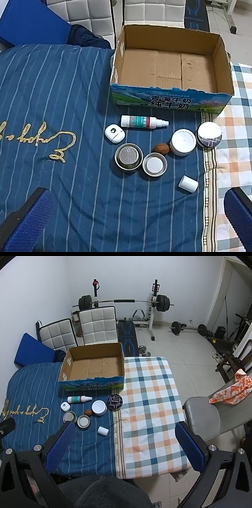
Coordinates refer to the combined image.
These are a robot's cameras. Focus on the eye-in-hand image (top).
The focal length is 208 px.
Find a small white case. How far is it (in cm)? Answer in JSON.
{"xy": [114, 133], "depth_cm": 56.6}
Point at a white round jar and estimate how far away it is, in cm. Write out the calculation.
Position in the image: (183, 142)
Edge pixels: (173, 152), (192, 132)
Size in pixels = sqrt((192 - 173)^2 + (152 - 132)^2) = 28 px
Physical size ≈ 7.6 cm
Depth = focal length * physical size / size in pixels = 208 * 7.6 / 28 = 56.5 cm
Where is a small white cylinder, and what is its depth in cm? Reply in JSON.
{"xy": [188, 184], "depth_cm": 50.2}
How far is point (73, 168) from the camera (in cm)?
54.1
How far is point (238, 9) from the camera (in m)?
2.048
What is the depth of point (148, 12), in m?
1.187
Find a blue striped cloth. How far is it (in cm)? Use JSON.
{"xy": [36, 152], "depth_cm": 55.3}
